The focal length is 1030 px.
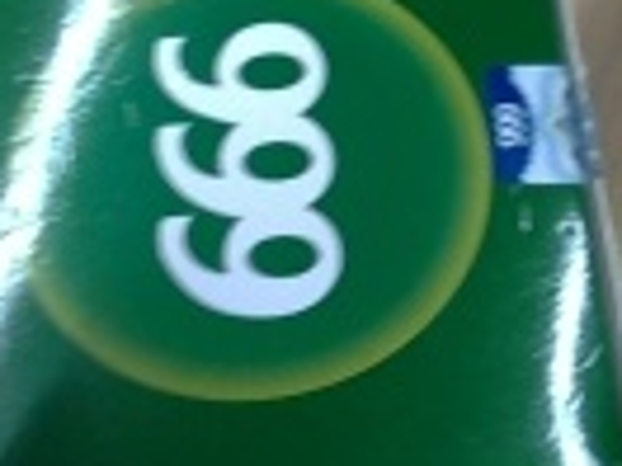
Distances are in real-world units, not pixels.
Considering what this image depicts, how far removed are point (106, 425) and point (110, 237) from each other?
0.02m

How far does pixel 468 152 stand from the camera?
0.380 feet

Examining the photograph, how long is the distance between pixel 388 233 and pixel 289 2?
29 mm

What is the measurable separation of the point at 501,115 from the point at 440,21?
1.4 cm

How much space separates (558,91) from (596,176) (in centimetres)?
1.1

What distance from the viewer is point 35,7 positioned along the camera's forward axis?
11.4 centimetres

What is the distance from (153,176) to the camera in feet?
0.34

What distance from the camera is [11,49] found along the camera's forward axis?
112 millimetres

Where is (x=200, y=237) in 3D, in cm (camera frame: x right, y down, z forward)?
(-1.1, 0.1, 10.5)

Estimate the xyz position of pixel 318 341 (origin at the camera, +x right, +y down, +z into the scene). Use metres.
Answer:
(0.001, 0.011, 0.107)

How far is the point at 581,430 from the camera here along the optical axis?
0.10 meters

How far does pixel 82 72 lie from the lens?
110 mm

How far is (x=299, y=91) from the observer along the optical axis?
117mm

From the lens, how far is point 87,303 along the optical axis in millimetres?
104

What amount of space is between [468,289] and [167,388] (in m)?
0.03

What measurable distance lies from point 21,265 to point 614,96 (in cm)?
13.9

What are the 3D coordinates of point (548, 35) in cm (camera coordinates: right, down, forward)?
(2.7, -2.2, 12.0)

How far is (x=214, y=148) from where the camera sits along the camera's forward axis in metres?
0.11
